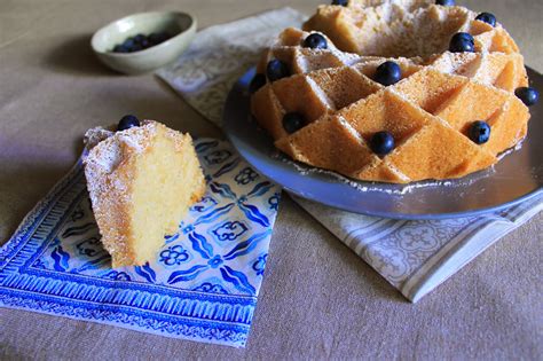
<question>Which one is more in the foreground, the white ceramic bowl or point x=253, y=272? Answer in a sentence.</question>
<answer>Out of the white ceramic bowl and point x=253, y=272, closest to the camera is point x=253, y=272.</answer>
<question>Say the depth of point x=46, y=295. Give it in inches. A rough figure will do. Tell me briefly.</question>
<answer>The scene depth at point x=46, y=295 is 18 in.</answer>
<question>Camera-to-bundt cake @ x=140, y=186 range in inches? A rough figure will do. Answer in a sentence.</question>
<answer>The picture puts the bundt cake @ x=140, y=186 at a depth of 18 in.</answer>
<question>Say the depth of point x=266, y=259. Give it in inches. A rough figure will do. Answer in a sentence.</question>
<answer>From where the picture was taken, point x=266, y=259 is about 18 in away.</answer>
